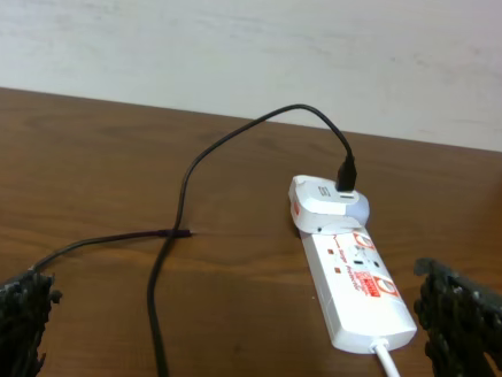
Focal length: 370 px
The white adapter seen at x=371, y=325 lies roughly 0.211 metres from the fingertips.
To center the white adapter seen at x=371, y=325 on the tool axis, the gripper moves 0.102 metres right and 0.139 metres down.
